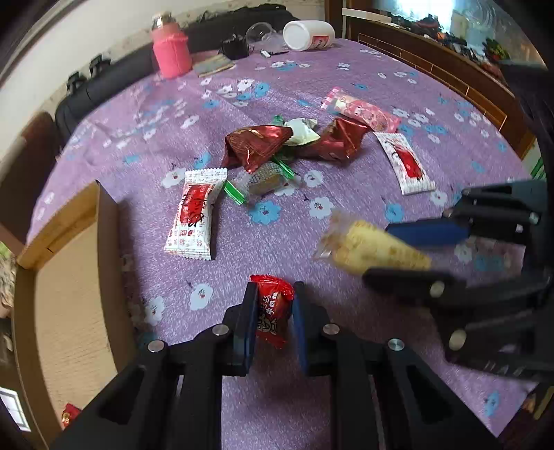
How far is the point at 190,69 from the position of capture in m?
0.366

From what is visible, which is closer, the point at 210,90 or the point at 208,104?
the point at 208,104

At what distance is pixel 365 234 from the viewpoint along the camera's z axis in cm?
13.0

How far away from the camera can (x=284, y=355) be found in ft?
0.361

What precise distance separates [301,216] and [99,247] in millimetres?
154

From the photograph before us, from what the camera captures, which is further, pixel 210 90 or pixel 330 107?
pixel 210 90

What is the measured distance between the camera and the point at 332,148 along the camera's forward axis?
0.490ft

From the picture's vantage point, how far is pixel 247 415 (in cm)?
9.2

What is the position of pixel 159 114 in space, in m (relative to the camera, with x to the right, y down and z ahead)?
(-0.186, -0.189, 0.265)

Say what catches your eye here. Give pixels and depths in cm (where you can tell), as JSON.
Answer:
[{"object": "green-edged biscuit", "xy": [262, 180], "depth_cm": 15.3}, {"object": "purple flowered tablecloth", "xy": [242, 242], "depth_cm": 14.8}, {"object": "clear cup", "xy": [260, 33]}, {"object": "small red candy packet", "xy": [272, 311], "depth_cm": 11.0}, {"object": "pink packet", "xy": [364, 110], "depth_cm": 18.9}, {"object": "wooden cabinet", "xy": [432, 62]}]

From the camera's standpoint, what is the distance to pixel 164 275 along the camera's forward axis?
0.139m

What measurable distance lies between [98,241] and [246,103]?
0.230 meters

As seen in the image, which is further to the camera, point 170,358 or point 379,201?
point 379,201

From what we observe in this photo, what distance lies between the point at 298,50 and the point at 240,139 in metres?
0.427

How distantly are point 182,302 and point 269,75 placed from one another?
1.158 feet

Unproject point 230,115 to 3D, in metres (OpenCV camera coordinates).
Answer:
(-0.054, -0.141, 0.224)

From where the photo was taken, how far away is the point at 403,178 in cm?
15.6

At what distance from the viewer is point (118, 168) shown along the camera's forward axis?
20.4 centimetres
